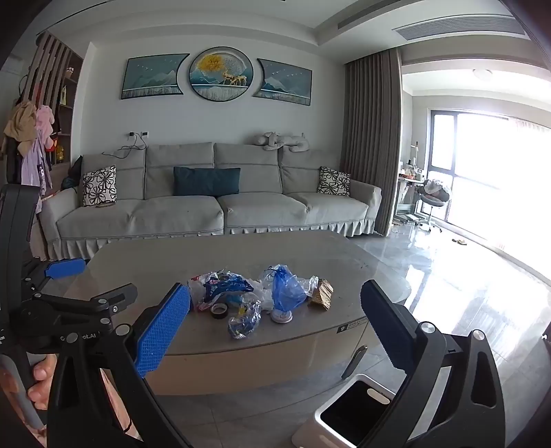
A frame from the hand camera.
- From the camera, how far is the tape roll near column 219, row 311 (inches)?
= 18.9
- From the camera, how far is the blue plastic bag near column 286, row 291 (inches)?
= 19.2
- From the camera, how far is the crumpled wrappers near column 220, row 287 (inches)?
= 19.3
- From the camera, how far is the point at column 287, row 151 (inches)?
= 88.3
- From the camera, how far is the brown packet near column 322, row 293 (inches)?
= 21.1
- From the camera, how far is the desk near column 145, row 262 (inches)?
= 25.6
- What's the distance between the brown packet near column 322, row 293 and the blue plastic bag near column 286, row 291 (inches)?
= 4.4
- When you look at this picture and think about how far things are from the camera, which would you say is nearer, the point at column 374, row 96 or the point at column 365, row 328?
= point at column 365, row 328
